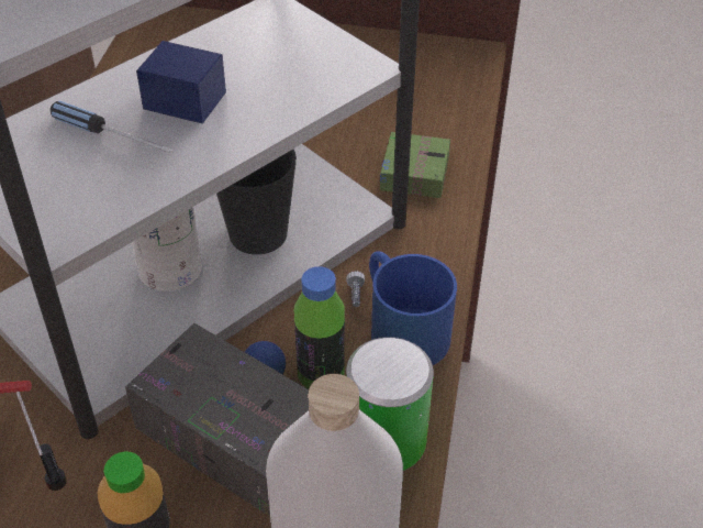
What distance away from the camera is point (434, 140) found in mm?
1212

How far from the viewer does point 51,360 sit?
99.4 centimetres

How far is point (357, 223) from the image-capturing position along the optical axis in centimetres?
112.7

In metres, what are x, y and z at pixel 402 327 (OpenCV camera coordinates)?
(0.048, 0.059, 0.966)

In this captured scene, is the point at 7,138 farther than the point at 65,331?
No

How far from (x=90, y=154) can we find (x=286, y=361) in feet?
0.904

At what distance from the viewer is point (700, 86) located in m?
2.500

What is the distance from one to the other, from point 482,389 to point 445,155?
30.14 inches

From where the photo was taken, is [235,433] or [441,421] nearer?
[235,433]

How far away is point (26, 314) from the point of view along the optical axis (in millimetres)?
1034

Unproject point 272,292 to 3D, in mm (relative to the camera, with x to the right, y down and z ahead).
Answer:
(-81, 29, 1057)

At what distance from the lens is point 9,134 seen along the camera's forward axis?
2.308ft

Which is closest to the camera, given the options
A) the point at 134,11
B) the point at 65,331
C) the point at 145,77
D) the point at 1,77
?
the point at 1,77

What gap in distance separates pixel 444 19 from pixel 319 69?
448 mm

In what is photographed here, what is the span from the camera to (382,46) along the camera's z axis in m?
1.392

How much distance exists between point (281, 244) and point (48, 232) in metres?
0.313

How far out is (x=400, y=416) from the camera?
33.89 inches
